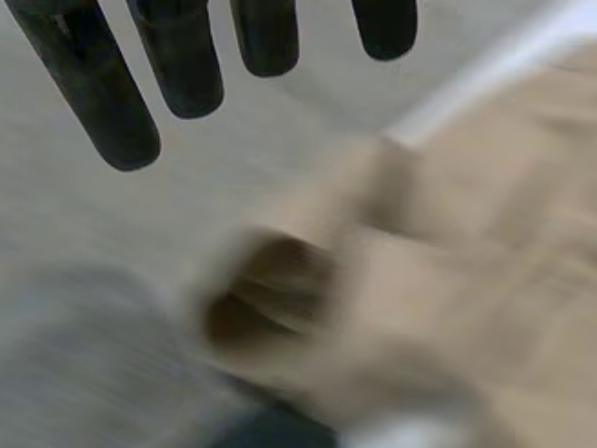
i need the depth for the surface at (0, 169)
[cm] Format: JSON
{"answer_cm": 68.8}
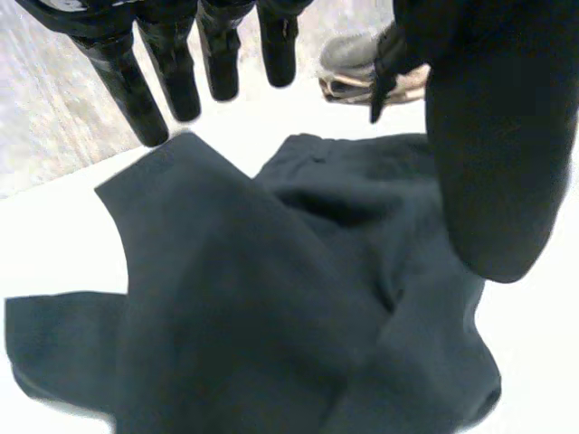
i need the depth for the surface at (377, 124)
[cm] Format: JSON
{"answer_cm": 54.1}
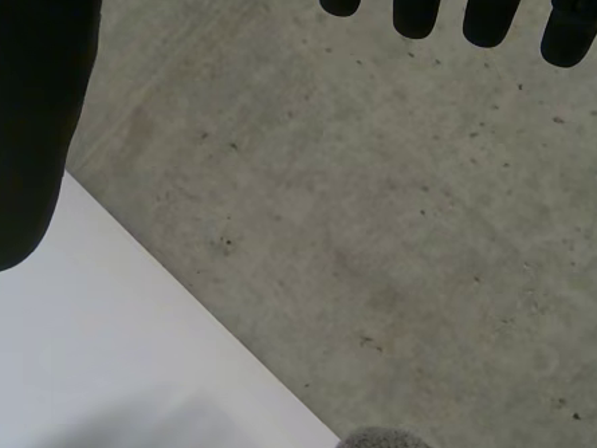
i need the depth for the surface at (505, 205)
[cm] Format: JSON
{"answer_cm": 60.3}
